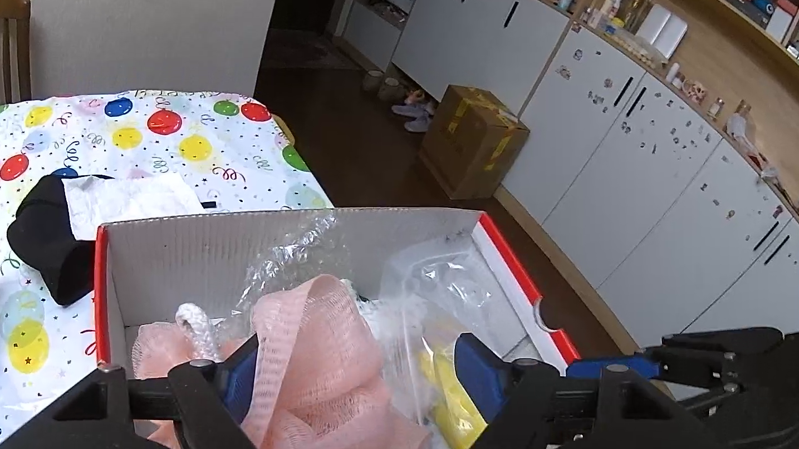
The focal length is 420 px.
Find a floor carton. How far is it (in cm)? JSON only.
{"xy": [474, 143], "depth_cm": 175.4}
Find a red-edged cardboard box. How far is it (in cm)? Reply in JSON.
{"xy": [279, 237], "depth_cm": 27.0}
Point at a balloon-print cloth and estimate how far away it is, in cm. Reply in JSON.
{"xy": [146, 149], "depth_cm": 41.1}
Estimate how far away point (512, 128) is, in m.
1.73
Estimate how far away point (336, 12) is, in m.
2.84
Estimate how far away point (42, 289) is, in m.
0.27
